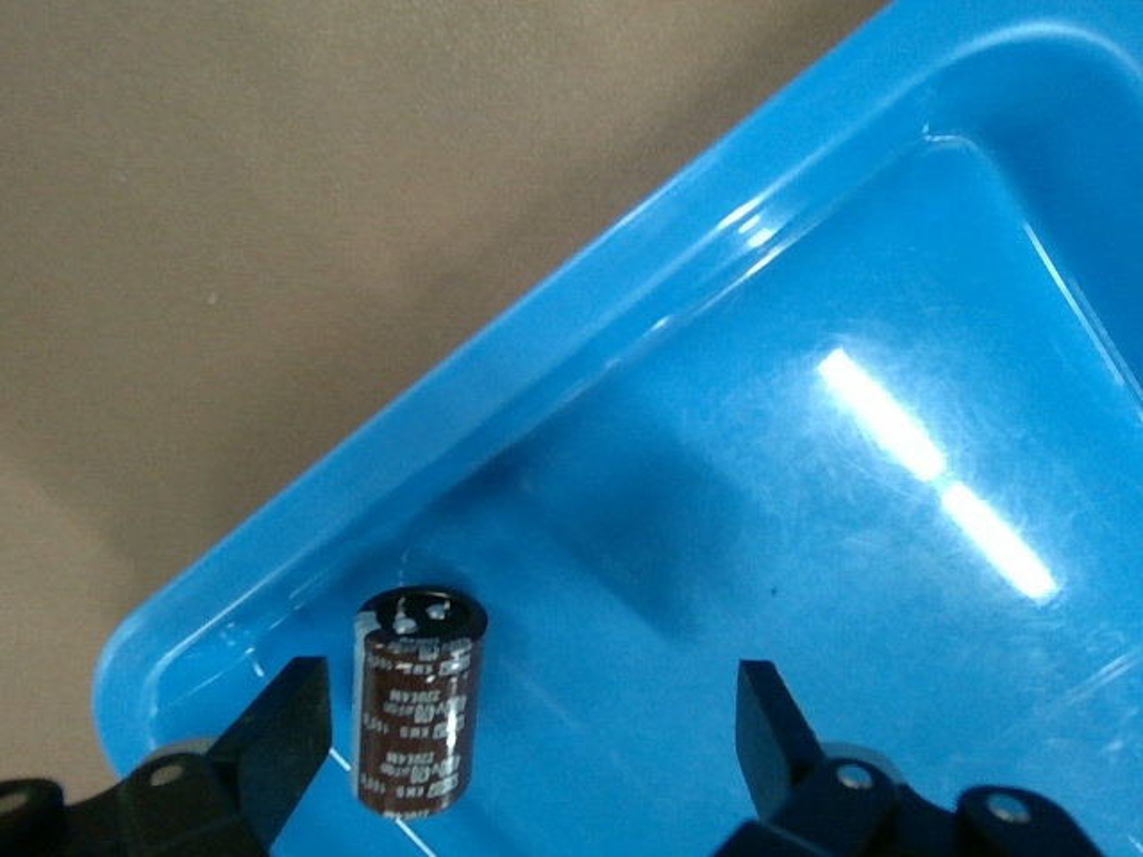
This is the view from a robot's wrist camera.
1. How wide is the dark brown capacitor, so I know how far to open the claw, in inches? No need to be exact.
1
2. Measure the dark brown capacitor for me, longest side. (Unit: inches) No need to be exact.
2
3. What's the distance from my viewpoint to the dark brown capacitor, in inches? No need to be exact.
6
